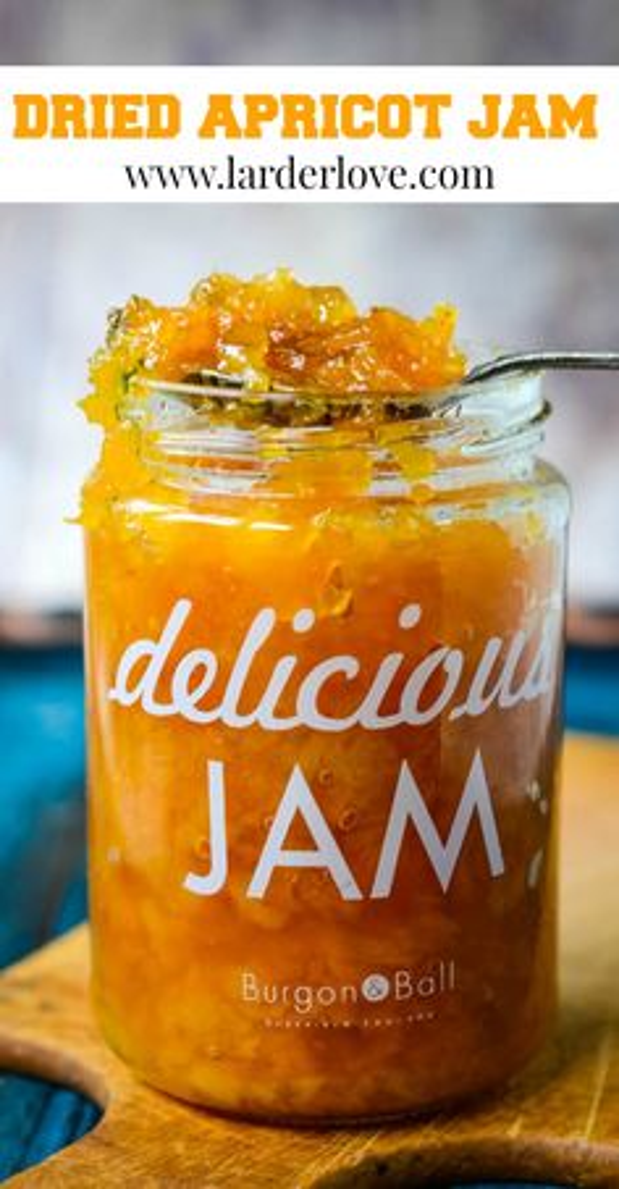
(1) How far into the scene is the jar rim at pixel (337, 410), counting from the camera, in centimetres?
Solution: Approximately 51.9cm
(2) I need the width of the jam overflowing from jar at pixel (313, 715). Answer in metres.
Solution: Approximately 0.073m
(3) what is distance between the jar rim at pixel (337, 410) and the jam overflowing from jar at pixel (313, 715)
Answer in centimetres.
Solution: Approximately 4.7cm
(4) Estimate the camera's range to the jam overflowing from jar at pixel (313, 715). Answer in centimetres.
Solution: Approximately 52.8cm
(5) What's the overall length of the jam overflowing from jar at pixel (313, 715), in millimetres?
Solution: Approximately 132mm
